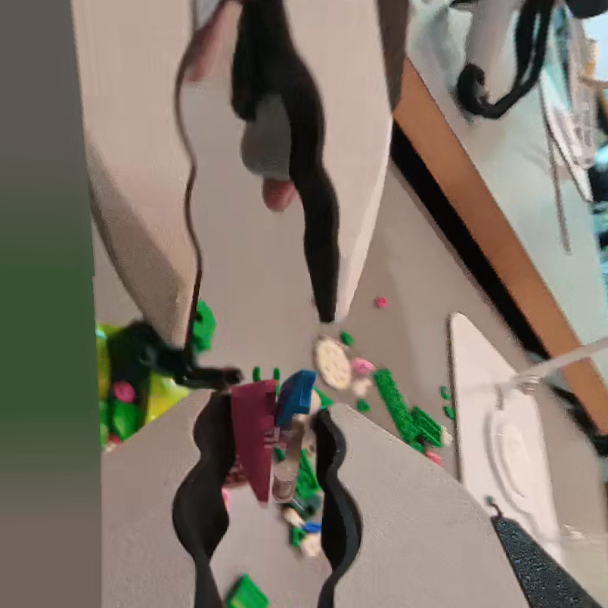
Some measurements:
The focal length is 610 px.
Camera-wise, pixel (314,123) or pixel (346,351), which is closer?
pixel (314,123)
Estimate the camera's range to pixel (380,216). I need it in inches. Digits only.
19.1
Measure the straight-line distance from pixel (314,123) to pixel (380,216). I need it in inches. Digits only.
12.5
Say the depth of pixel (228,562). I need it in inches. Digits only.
8.7
